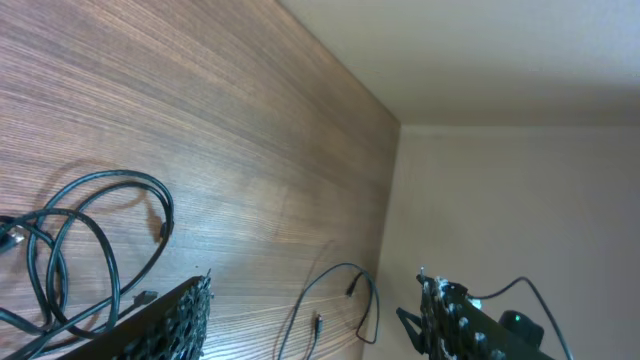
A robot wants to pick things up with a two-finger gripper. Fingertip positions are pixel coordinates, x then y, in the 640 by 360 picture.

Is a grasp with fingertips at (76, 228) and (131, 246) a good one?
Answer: No

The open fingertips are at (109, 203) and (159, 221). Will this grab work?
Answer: No

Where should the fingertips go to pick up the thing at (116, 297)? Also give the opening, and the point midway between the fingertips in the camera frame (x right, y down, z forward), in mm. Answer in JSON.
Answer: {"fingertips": [[92, 269], [122, 259]], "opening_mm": 29, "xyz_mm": [-229, 89, 345]}

